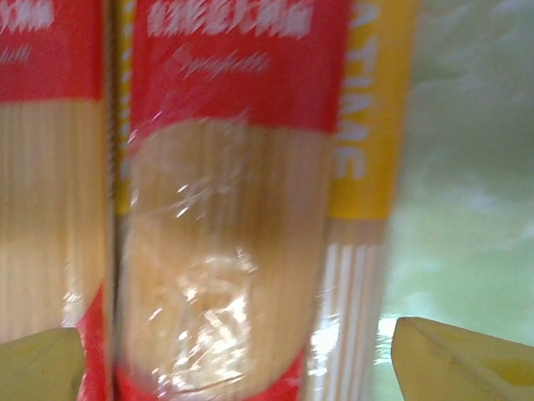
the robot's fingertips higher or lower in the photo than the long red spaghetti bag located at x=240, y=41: Lower.
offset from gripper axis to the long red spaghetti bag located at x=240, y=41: Right: 0.2 cm; up: 6.6 cm.
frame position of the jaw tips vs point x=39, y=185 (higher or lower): Lower.
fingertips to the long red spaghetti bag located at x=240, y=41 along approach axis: 6.6 cm.
